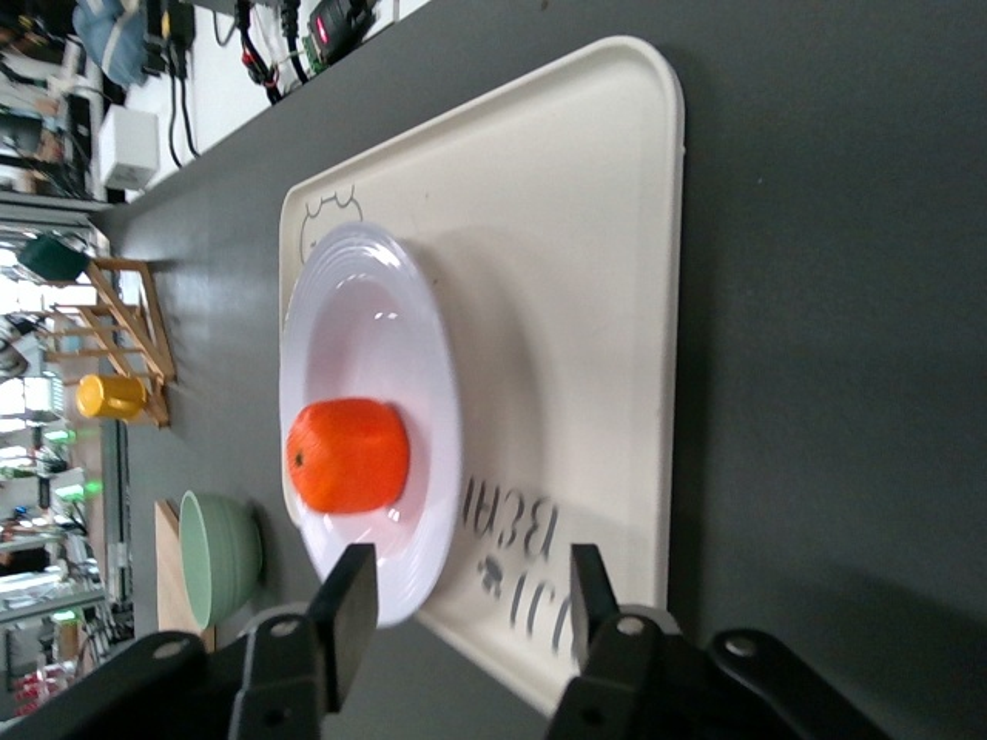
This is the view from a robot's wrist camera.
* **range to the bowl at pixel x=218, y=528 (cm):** 56
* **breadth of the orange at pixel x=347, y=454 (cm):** 7
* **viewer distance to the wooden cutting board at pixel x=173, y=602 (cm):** 91
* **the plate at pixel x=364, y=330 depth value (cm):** 38
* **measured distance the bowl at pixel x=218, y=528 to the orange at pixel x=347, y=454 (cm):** 32
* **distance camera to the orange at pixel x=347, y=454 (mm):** 316
